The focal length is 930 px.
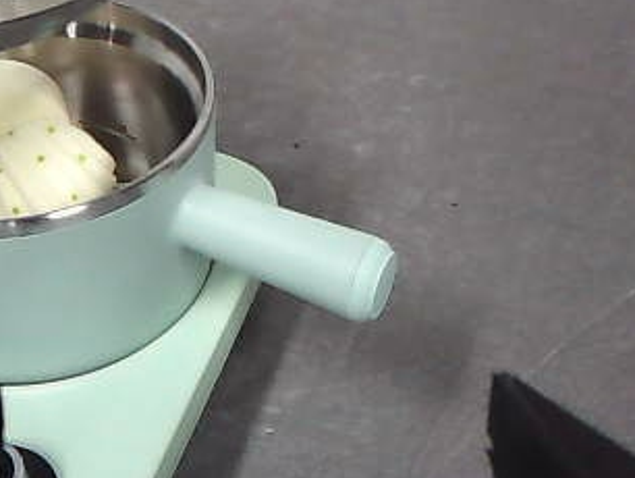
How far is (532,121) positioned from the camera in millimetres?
606

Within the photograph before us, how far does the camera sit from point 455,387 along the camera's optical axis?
44.9 centimetres

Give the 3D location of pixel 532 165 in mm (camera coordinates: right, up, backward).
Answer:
(129, 45, -573)

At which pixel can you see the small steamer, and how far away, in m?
[30, 248], 0.318 m

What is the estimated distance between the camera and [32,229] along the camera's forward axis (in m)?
0.313

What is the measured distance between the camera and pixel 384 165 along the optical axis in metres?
0.567

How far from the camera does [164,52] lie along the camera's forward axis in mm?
398

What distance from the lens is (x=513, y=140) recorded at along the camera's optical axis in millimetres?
590

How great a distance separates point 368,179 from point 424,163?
0.039 meters

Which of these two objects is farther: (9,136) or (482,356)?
(482,356)

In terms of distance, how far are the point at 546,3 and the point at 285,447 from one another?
0.445m

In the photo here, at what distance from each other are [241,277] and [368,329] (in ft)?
0.282

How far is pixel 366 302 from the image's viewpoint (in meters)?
0.334

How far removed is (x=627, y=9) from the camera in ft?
2.342

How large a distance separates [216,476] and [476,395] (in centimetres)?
12.7

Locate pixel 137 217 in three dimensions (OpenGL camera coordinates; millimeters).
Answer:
(-65, 8, -336)

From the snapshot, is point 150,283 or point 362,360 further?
point 362,360

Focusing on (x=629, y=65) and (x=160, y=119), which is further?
(x=629, y=65)
